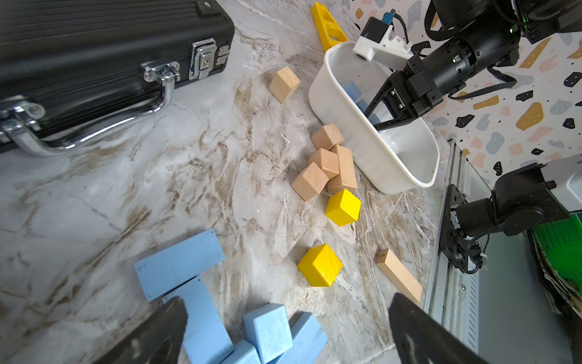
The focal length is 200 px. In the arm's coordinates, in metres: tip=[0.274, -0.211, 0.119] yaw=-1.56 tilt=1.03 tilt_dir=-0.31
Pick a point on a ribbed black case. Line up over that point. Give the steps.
Ribbed black case: at (77, 47)
Where the gripper would land: (229, 304)
Offset right in the image ~ -0.135 m
Offset up in the image ~ 0.140 m
Image right, in the arm's axes = (cos(yaw), sin(yaw)) = (cos(-1.56), sin(-1.56)) = (0.011, -1.000)
Image up, in the arm's axes = (-sin(yaw), cos(yaw)) = (1.000, 0.011)
Move = offset right * image right + offset up * image up = -0.135 * (0.011, -1.000) + 0.140 * (1.000, 0.011) = (0.139, 0.137) m
Target = tip + move = (0.274, -0.211) + (0.139, 0.137) = (0.413, -0.074) m
Distance to move = sqrt(0.139**2 + 0.137**2) = 0.195 m
Lined up before the move (within 0.02 m)? 0.195 >= 0.02, so no
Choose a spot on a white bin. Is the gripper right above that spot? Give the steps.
White bin: at (409, 140)
Where the gripper would land: (229, 304)
Offset right in the image ~ 0.312 m
Offset up in the image ~ 0.268 m
Image right, in the arm's axes = (cos(yaw), sin(yaw)) = (cos(-1.56), sin(-1.56)) = (0.011, -1.000)
Image up, in the arm's axes = (-sin(yaw), cos(yaw)) = (1.000, 0.011)
Move = offset right * image right + offset up * image up = 0.312 * (0.011, -1.000) + 0.268 * (1.000, 0.011) = (0.271, -0.309) m
Target = tip + move = (0.274, -0.211) + (0.271, -0.309) = (0.545, -0.520) m
Distance to move = sqrt(0.271**2 + (-0.309)**2) = 0.411 m
Lined up (within 0.02 m)? 0.411 >= 0.02, so no
